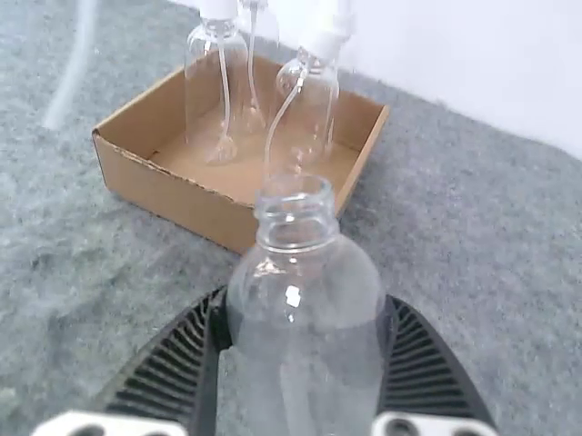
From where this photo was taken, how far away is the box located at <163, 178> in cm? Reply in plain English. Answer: Its depth is about 26.9cm.
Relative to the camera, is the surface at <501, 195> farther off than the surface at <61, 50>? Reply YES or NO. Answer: NO
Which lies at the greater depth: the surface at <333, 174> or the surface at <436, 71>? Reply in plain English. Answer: The surface at <436, 71> lies farther out.
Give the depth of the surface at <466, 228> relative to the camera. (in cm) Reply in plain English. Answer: About 36.1cm.
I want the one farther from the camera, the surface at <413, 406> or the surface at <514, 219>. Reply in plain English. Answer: That would be the surface at <514, 219>.
